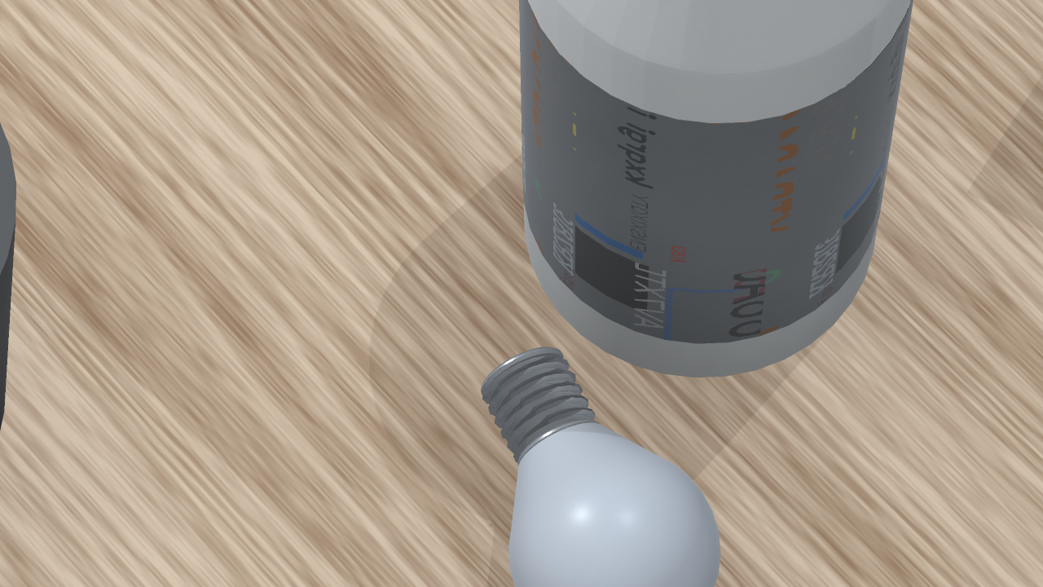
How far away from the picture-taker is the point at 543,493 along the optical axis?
698 mm

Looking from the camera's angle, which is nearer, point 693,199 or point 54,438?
point 693,199

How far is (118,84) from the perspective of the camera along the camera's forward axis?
0.77 m

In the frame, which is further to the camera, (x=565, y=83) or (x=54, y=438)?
(x=54, y=438)

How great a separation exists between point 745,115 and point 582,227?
0.208 feet

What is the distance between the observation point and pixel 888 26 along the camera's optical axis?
652 millimetres

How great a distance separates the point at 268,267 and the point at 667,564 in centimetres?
10.9

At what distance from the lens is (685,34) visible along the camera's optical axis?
634 mm

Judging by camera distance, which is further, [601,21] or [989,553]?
[989,553]

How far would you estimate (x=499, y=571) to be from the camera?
72.5 centimetres

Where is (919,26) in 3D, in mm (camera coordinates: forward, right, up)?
(774, 77, 52)

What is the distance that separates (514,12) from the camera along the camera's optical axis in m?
0.78

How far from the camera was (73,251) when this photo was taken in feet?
2.47

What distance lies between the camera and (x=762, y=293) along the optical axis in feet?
2.34

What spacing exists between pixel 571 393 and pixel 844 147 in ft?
0.24

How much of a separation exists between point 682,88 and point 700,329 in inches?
3.51

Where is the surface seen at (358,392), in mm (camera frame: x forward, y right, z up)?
(741, -30, -18)
